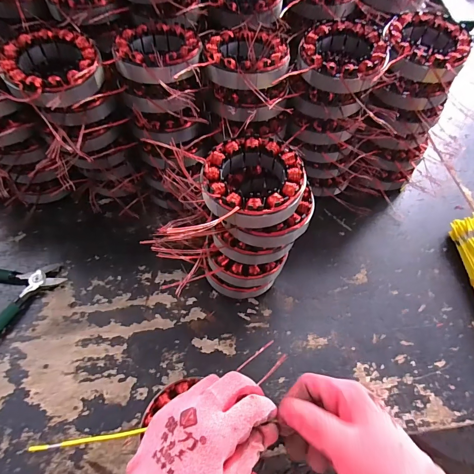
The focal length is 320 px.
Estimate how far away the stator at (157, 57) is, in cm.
32.2
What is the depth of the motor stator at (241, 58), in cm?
33.0
